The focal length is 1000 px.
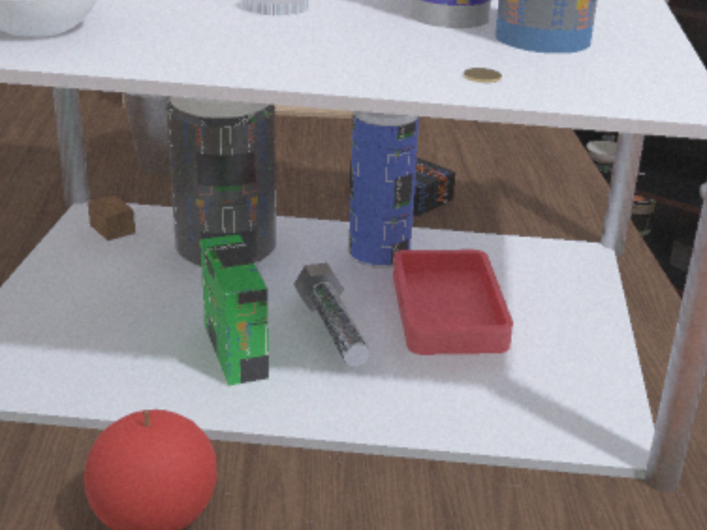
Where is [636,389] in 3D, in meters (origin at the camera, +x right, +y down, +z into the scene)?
(0.200, 0.089, 0.696)

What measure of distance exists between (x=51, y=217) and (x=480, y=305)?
15.91 inches

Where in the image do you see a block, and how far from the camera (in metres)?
[111, 217], 0.860 metres

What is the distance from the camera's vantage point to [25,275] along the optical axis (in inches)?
32.04

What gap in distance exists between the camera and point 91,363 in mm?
710

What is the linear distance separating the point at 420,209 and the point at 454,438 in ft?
1.11

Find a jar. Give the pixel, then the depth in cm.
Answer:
[222,173], 78.1 cm

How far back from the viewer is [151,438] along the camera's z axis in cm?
55.0

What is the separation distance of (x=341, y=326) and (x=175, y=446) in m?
0.19

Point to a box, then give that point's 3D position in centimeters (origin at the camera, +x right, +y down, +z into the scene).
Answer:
[235,309], at (-7.7, 2.9, 66.2)

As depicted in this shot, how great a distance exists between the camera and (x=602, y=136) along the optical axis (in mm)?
2116

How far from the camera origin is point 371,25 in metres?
0.65

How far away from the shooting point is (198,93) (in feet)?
1.77

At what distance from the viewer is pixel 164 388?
687 mm

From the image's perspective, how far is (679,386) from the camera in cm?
57.8

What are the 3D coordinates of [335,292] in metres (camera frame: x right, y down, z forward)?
(-0.013, 0.021, 0.761)

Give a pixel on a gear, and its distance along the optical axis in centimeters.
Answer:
(275, 0), 66.2 centimeters
